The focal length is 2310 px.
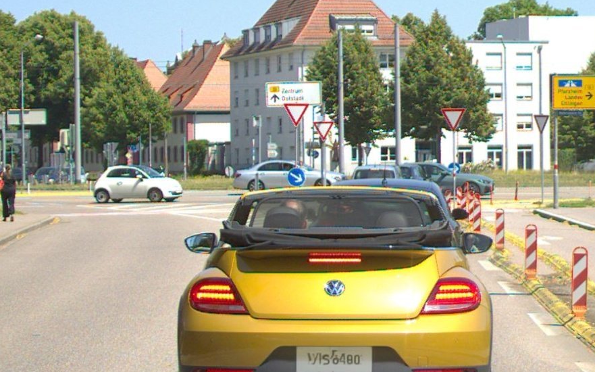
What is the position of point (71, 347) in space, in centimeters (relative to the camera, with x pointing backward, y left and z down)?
(-2089, 203, 144)

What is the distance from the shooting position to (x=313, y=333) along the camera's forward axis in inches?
479

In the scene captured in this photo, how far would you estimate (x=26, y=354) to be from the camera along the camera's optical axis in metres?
20.2

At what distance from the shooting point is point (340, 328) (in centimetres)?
1218

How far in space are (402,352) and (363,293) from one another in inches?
16.6

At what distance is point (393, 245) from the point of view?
12.5m

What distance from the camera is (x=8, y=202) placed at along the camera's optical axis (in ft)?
197

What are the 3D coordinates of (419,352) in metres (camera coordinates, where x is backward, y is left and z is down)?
(-12.11, -0.64, 0.87)

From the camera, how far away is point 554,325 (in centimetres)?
2307

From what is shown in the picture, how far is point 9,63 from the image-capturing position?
36.4 metres

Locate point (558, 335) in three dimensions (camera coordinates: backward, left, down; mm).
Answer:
(-21705, -2458, 1401)

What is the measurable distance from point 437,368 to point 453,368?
0.33 feet

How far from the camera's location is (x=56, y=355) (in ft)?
65.7

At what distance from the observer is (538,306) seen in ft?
84.7
